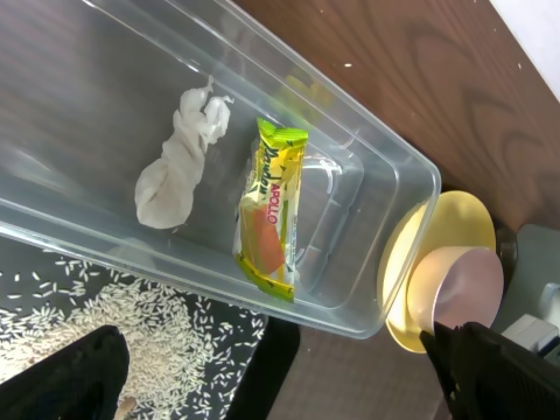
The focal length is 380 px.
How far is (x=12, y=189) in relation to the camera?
22.8 cm

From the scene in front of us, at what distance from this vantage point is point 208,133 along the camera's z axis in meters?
0.25

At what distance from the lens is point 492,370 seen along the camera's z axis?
7.3 cm

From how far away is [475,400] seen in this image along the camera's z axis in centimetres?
8.0

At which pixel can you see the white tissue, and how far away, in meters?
(177, 163), 0.249 meters

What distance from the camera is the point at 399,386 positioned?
17.52 inches

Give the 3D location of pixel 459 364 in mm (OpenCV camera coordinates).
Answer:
(42, 37, 88)

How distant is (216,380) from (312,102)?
0.24 meters

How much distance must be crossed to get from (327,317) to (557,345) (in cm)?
17.7

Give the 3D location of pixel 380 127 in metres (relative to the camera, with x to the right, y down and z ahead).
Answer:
(0.064, -0.052, 0.241)

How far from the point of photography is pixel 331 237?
354 millimetres

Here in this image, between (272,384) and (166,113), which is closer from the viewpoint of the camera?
(166,113)

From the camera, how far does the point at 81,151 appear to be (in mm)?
246

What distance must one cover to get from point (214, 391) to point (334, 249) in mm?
162

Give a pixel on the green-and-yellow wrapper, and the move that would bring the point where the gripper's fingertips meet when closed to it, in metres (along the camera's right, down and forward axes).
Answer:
[273,210], offset (-0.005, -0.034, 0.166)

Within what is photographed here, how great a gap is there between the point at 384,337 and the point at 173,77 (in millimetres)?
338

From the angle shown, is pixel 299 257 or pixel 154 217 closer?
pixel 154 217

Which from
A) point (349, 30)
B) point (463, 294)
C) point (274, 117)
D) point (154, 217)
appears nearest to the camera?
point (154, 217)

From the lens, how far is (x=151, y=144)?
0.27 metres
